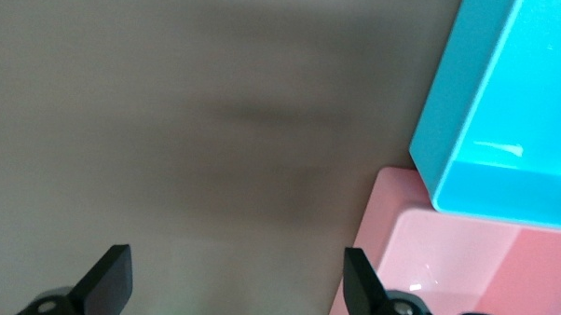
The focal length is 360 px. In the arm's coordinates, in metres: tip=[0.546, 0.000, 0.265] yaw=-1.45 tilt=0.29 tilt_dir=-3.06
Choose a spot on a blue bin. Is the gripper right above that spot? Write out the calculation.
Blue bin: pixel (468, 86)
Where the gripper would land: (255, 84)
Offset right in the image ~ 0.197 m
Offset up in the image ~ 0.021 m
Image right, in the arm's axes = (cos(yaw), sin(yaw)) = (cos(-1.45), sin(-1.45)) = (0.121, -0.993)
Image up, in the arm's axes = (-sin(yaw), cos(yaw)) = (0.993, 0.121)
Move = offset right * image right + offset up * image up = 0.197 * (0.121, -0.993) + 0.021 * (0.993, 0.121) = (0.045, -0.193) m
Target = tip + move = (0.546, 0.000) + (0.045, -0.193) = (0.591, -0.193) m
Length of the move = sqrt(0.045**2 + (-0.193)**2) = 0.198 m
Lined up (within 0.02 m)? 0.198 >= 0.02, so no
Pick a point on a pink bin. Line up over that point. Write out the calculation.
Pink bin: pixel (403, 244)
Where the gripper would land: (255, 84)
Offset right in the image ~ 0.203 m
Offset up in the image ~ -0.233 m
Image right, in the arm's axes = (cos(yaw), sin(yaw)) = (cos(-1.45), sin(-1.45)) = (0.121, -0.993)
Image up, in the arm's axes = (-sin(yaw), cos(yaw)) = (0.993, 0.121)
Move = offset right * image right + offset up * image up = 0.203 * (0.121, -0.993) + (-0.233) * (0.993, 0.121) = (-0.207, -0.230) m
Target = tip + move = (0.546, 0.000) + (-0.207, -0.230) = (0.339, -0.230) m
Length of the move = sqrt((-0.207)**2 + (-0.230)**2) = 0.309 m
Lined up before moving (within 0.02 m)? 0.309 >= 0.02, so no
